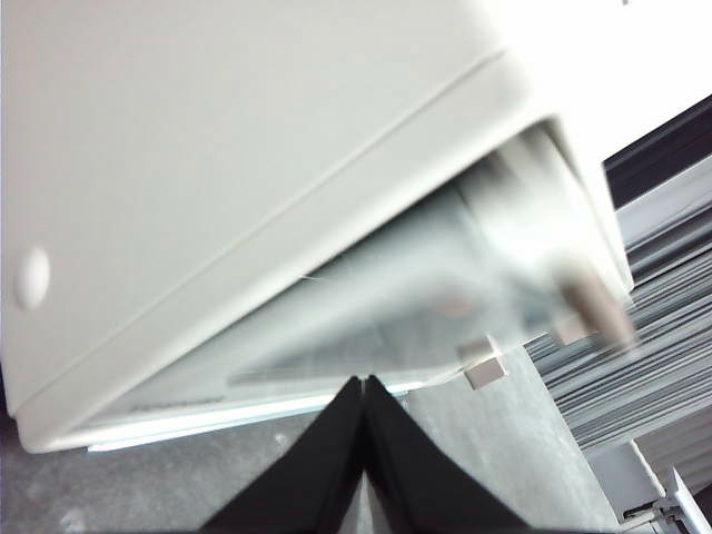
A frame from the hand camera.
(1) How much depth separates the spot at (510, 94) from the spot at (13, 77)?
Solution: 9.3 cm
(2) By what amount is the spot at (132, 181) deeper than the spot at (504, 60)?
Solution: 4.7 cm
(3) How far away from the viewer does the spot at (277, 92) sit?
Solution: 11.8 cm
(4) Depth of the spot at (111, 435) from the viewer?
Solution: 17.9 cm
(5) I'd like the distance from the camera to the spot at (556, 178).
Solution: 13.1 cm
